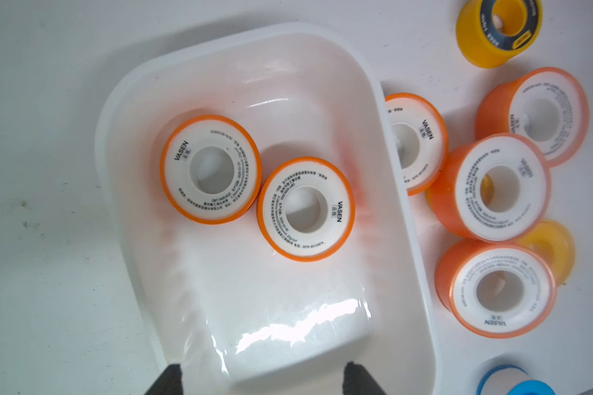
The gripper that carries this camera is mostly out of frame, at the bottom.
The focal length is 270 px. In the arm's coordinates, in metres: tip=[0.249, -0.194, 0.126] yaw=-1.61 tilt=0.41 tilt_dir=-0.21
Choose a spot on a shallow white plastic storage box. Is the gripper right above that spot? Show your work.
Shallow white plastic storage box: at (267, 304)
Spot straight below the gripper: (261, 280)
Error right in the picture ≈ 0.005 m
Error up in the picture ≈ -0.019 m
Picture right, in the arm's axes = (cos(yaw), sin(yaw)) = (cos(-1.61), sin(-1.61)) = (-0.039, -0.999)
Picture up, in the arm's axes = (-sin(yaw), cos(yaw)) = (0.999, -0.039)
Move = error right × picture right + error up × picture up = 0.005 × (-0.039, -0.999) + (-0.019) × (0.999, -0.039) = (-0.019, -0.004) m
Target = tip + move = (0.249, -0.194) + (-0.019, -0.004) = (0.230, -0.198) m
Length of the move = √((-0.019)² + (-0.004)²) = 0.019 m
Lined up (within 0.02 m)? 0.019 < 0.02, so yes
